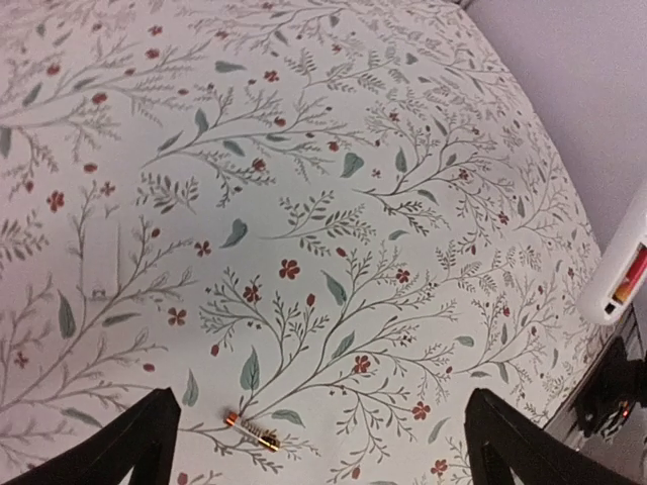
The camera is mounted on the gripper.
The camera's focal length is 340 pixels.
the surface at [419, 124] z-depth (cm) = 38
farther one between the surface at [566, 382] and the dark battery at [254, 431] = surface at [566, 382]
deeper of the surface at [77, 258] and the surface at [85, 45] = surface at [85, 45]
range to the surface at [349, 367] (cm) = 26
